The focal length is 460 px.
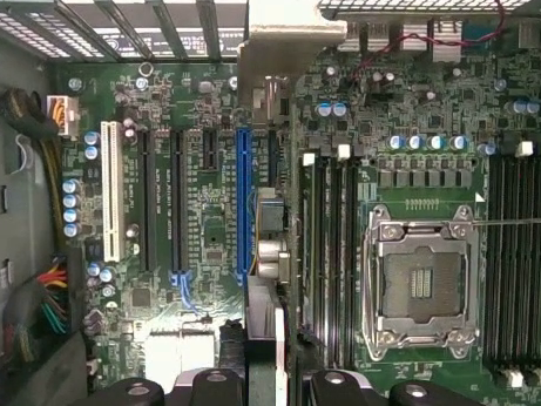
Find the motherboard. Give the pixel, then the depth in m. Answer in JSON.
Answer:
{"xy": [198, 227], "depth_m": 0.295}

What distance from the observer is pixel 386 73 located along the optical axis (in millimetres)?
286

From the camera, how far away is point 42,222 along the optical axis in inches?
10.73

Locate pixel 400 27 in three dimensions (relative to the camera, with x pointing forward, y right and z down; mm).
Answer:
(273, 76, -103)

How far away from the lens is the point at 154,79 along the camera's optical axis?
11.30 inches

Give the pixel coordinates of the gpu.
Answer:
(269,264)

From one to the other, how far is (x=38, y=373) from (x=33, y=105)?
13.8cm

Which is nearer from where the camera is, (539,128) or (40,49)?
(40,49)

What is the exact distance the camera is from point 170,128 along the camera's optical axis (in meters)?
0.289

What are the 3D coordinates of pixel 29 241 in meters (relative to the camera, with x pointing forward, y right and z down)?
(0.256, -0.138, 0.022)

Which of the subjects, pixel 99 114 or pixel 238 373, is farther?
pixel 99 114

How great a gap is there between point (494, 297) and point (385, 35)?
0.182 meters

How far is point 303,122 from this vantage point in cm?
29.5

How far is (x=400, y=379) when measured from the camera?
31.4 cm

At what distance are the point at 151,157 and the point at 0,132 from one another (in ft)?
0.291

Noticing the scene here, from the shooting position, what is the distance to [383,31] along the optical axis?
278 mm

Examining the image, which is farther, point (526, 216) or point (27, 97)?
point (526, 216)

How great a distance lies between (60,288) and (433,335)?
0.238 m

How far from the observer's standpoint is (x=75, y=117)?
0.273 m
